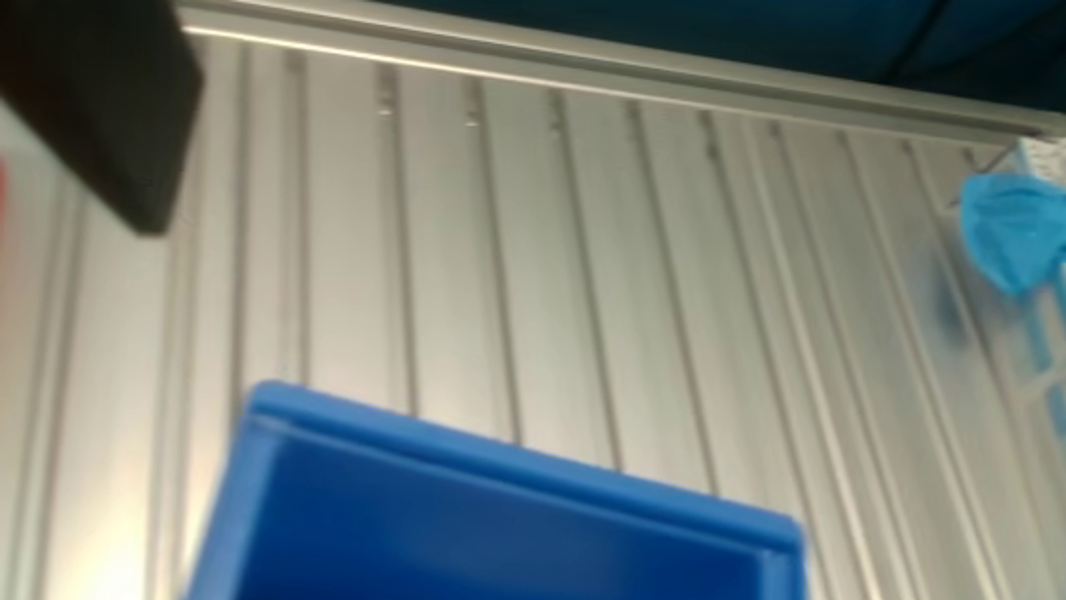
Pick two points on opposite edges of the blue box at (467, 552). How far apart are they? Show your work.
True size: about 15.3 cm
Opposite edges: (202, 552), (802, 552)
Size in pixels = 802 - 202 = 600 px
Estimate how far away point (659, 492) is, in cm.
30.8
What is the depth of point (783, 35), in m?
0.677
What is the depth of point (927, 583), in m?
0.473
